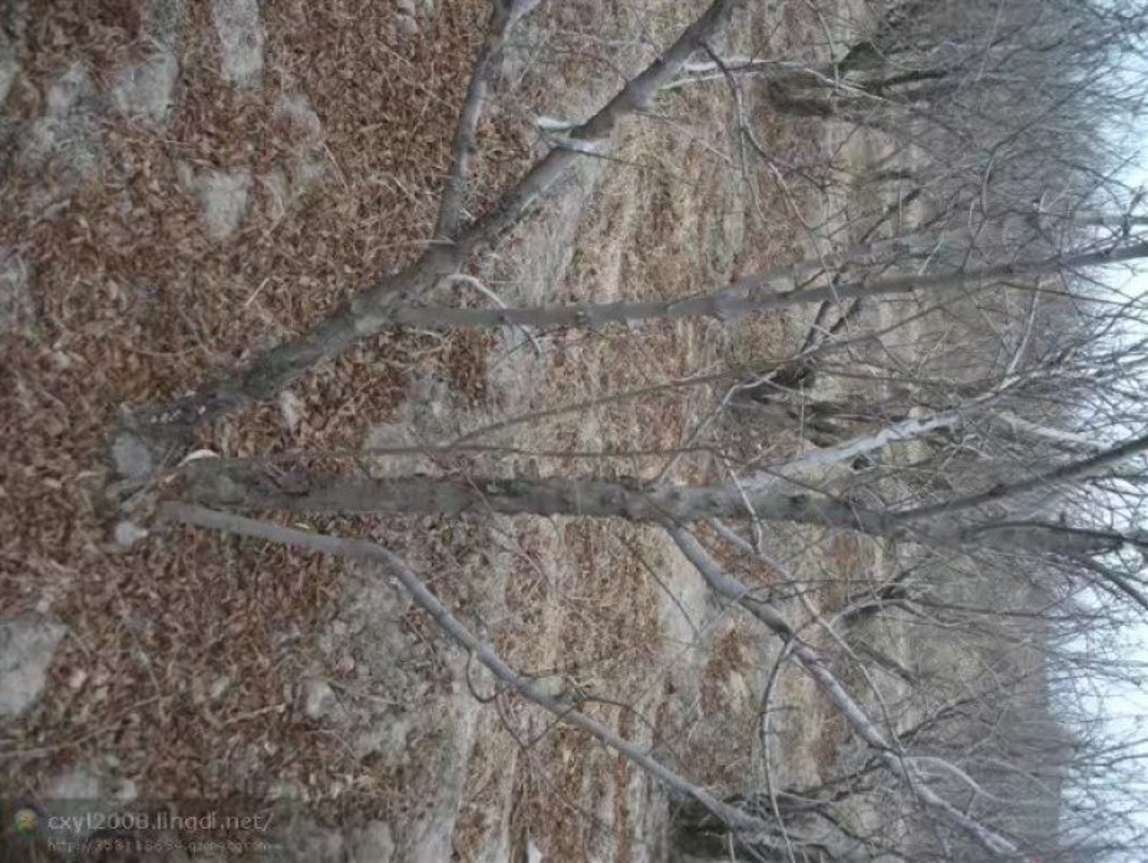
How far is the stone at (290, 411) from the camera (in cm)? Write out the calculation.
Opposite edges: (286, 389), (297, 431)
Physical span ≈ 16.5 cm
Span in pixels = sqrt((297 - 286)^2 + (431 - 389)^2) = 43 px
Focal length ≈ 960 px
Distance from the camera = focal length * physical span / span in pixels = 960 * 16.5 / 43 = 368.4 cm
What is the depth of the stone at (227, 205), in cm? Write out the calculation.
Opposite edges: (222, 172), (222, 239)
Physical span ≈ 24.3 cm
Span in pixels = 239 - 172 = 67 px
Distance from the camera = focal length * physical span / span in pixels = 960 * 24.3 / 67 = 348.2 cm
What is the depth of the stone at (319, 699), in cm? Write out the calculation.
Opposite edges: (317, 678), (317, 719)
Physical span ≈ 15.9 cm
Span in pixels = 719 - 678 = 41 px
Distance from the camera = focal length * physical span / span in pixels = 960 * 15.9 / 41 = 372.3 cm
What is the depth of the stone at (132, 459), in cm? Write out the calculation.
Opposite edges: (131, 433), (131, 480)
Physical span ≈ 15.1 cm
Span in pixels = 480 - 433 = 47 px
Distance from the camera = focal length * physical span / span in pixels = 960 * 15.1 / 47 = 308.4 cm
